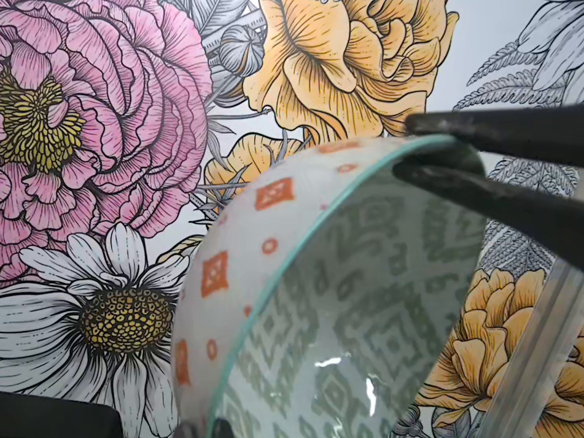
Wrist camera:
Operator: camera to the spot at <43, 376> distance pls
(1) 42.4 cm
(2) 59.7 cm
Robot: 1
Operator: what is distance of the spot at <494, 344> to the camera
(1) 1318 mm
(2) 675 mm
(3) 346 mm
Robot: 2
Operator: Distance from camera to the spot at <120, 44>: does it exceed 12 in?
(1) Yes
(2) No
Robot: 1
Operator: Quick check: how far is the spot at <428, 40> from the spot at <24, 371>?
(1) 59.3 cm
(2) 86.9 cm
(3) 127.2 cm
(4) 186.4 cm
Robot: 1
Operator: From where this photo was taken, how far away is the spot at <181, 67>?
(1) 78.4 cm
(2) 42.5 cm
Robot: 2
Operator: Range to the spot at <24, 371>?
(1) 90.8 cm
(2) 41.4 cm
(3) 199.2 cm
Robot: 2
